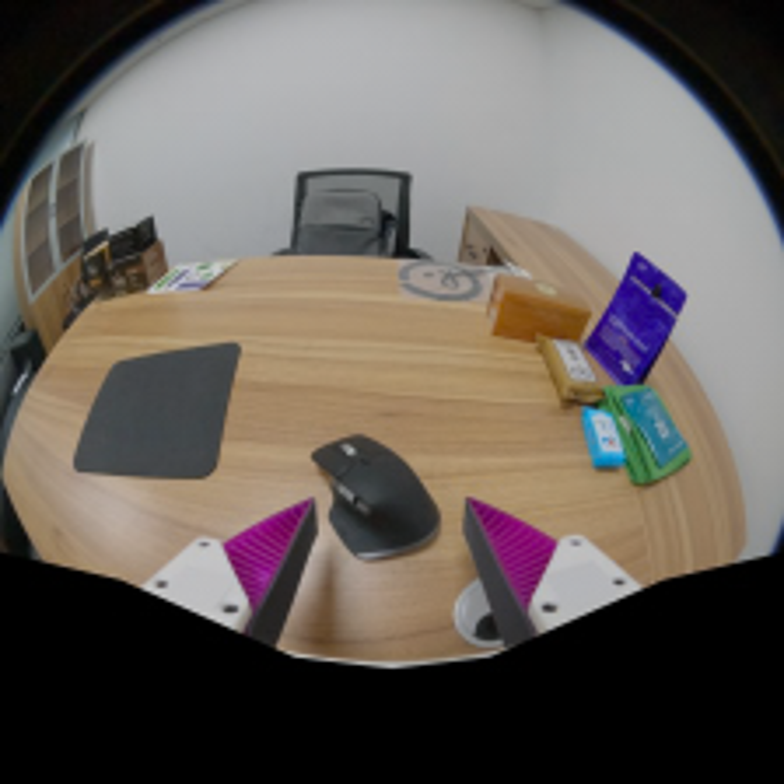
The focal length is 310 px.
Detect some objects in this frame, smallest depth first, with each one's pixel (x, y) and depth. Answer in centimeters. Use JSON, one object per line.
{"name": "black computer mouse", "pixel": [379, 505], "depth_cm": 20.8}
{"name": "small blue packet", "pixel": [603, 442], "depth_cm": 28.5}
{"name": "black mouse pad", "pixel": [162, 414], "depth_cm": 28.8}
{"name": "purple package", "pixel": [645, 306], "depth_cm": 32.5}
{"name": "brown snack packet", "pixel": [575, 379], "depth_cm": 33.6}
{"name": "brown cardboard box", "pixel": [519, 309], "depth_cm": 40.3}
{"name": "paper booklet", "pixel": [197, 274], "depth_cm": 54.5}
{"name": "black office chair", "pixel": [337, 211], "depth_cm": 86.8}
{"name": "grey backpack", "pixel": [334, 222], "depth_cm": 88.3}

